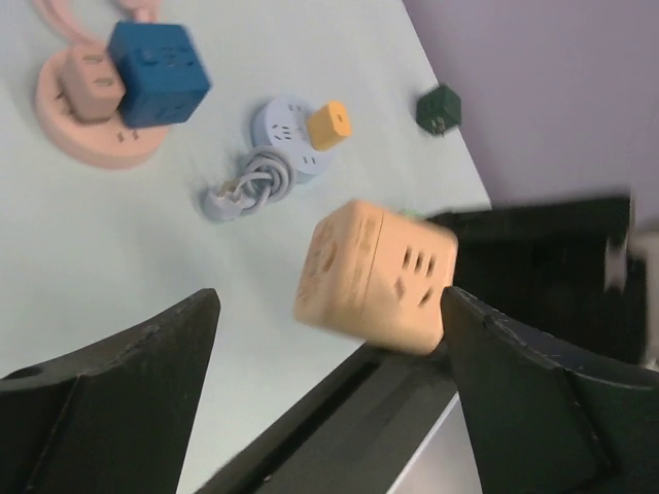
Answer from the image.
What distance is the surface at (x=77, y=193) from the camera at?
A: 0.235 m
B: 0.332 m
Answer: B
Measure how far the small pink cube at (x=91, y=80) and the blurred cube at (x=376, y=276) are from each other.
A: 1.165 m
B: 0.262 m
C: 0.431 m
D: 0.708 m
Answer: B
which one closer to camera, the small pink cube at (x=91, y=80) or the blurred cube at (x=376, y=276)?
A: the blurred cube
B: the small pink cube
Answer: A
